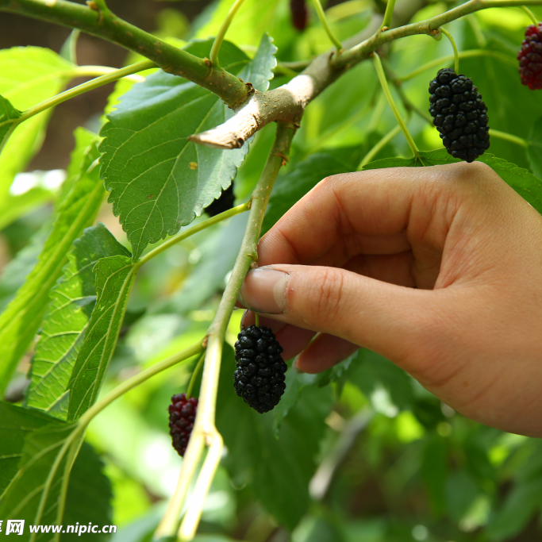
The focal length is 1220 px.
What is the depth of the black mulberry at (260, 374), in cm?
32.4
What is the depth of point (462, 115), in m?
0.325
